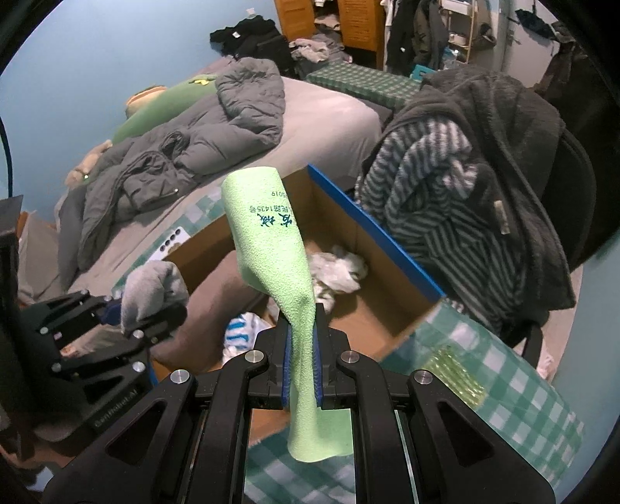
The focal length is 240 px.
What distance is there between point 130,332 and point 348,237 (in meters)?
0.258

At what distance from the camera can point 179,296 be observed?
148mm

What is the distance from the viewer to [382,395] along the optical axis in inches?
2.30

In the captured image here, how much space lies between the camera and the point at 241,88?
3.045ft

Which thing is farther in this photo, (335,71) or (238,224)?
(335,71)

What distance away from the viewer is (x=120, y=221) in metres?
0.859

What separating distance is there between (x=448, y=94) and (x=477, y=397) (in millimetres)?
459

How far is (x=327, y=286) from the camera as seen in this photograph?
283 mm

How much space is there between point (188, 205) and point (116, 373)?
2.737 ft

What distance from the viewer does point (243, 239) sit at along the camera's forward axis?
0.374 feet

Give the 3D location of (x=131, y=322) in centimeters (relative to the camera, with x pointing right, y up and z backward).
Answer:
(-10.9, -4.7, -12.2)

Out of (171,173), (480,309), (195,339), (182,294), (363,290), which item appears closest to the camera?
(182,294)

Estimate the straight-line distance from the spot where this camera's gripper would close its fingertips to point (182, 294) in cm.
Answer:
8.6

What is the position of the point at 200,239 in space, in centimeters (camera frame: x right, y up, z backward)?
(-12.3, 1.4, -27.8)

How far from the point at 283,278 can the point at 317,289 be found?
0.185 m

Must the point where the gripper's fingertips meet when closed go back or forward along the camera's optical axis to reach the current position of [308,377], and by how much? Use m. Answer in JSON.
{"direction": "back", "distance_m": 0.022}

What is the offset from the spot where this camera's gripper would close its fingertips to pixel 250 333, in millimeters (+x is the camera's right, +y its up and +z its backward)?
(-59, -60, -137)

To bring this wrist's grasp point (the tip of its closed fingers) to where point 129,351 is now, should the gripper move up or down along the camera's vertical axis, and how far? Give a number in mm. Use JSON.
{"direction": "down", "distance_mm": 21}

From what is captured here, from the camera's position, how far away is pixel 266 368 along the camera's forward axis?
0.076 m

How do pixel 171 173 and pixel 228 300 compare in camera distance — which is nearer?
pixel 228 300

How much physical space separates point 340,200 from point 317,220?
3.85 inches

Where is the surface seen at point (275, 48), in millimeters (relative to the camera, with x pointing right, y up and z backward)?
(-184, 1500, -1297)

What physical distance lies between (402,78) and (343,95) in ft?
2.215

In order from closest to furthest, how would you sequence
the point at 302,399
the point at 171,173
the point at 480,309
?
the point at 302,399 < the point at 480,309 < the point at 171,173

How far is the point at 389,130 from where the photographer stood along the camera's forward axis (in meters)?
0.356

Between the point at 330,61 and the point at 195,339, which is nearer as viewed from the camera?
the point at 195,339

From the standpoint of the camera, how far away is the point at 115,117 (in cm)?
118.4
